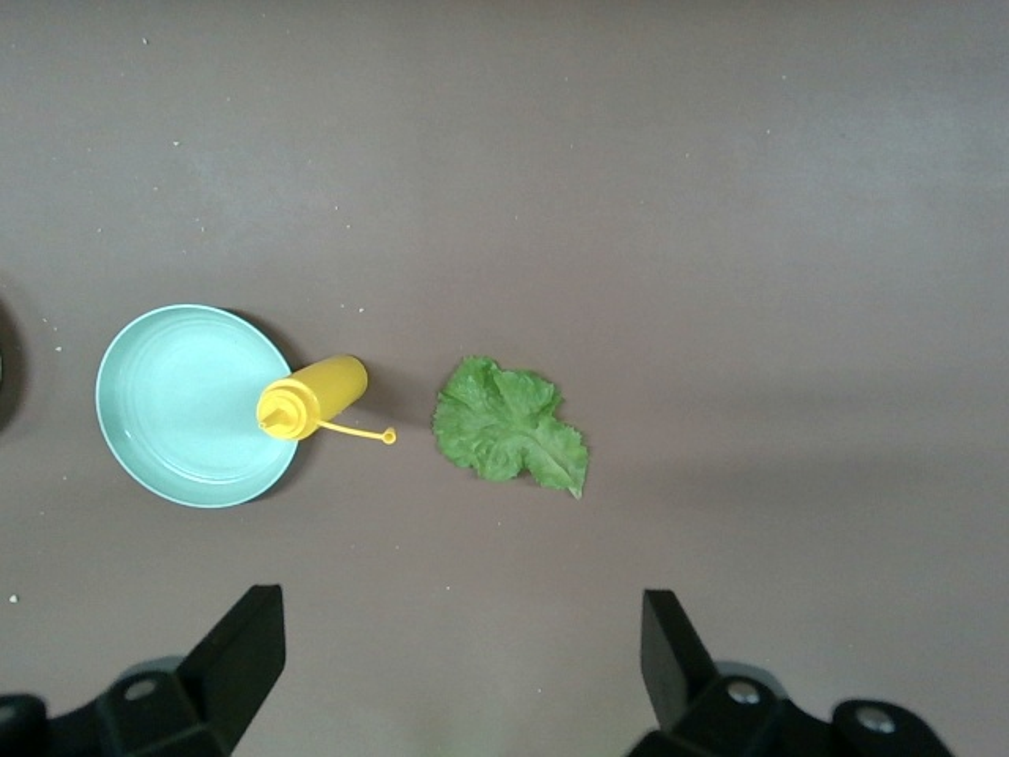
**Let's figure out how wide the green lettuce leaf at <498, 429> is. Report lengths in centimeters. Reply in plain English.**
To fit around the green lettuce leaf at <498, 429>, the fingers should spread 14.0 cm.

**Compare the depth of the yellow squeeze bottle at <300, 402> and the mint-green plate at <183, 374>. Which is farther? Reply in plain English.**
Checking the yellow squeeze bottle at <300, 402> against the mint-green plate at <183, 374>, the farther from the camera turns out to be the mint-green plate.

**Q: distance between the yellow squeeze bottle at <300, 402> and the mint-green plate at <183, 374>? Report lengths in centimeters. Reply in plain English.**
The actual distance between the yellow squeeze bottle at <300, 402> and the mint-green plate at <183, 374> is close to 22.1 cm.

